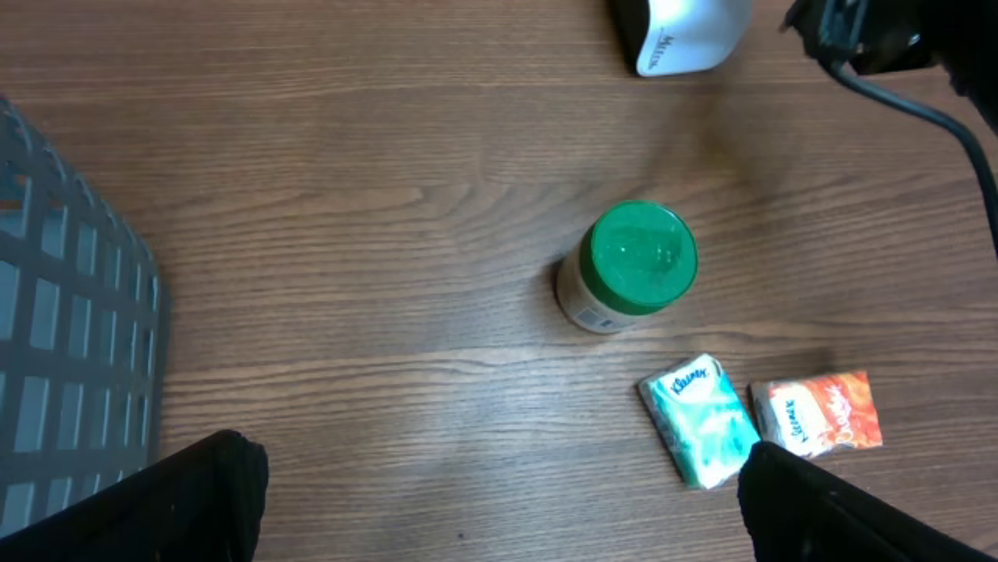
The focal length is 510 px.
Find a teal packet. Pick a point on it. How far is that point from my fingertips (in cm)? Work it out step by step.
Where the fingertips would meet: at (495, 462), depth ≈ 9.5 cm
Teal packet: at (697, 412), depth ≈ 32.6 cm
Forward = object depth − fingertip depth = 32.6 − 9.5 = 23.1 cm
Right of the fingertips ≈ 12.8 cm
Down from the fingertips ≈ 5.0 cm
Total distance = √(forward² + right² + down²) = √(23.1² + 12.8² + 5.0²) = 26.9 cm
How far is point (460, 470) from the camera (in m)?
0.325
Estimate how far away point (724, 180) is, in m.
0.413
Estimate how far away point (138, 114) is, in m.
0.364
